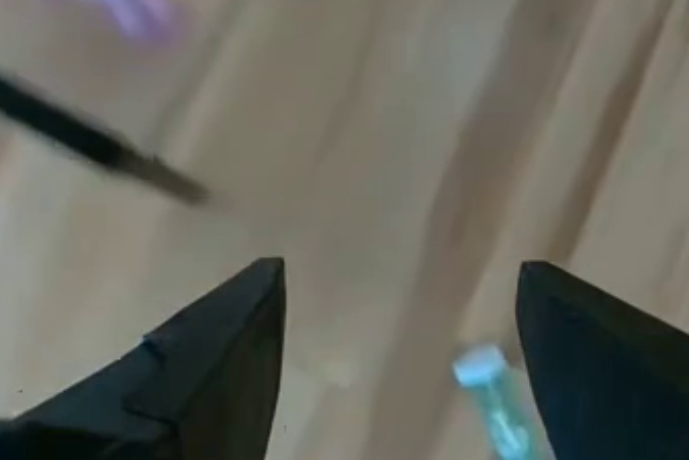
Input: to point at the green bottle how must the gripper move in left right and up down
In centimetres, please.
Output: right by 6.3, down by 17.8
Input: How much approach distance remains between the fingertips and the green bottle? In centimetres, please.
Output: 21.8
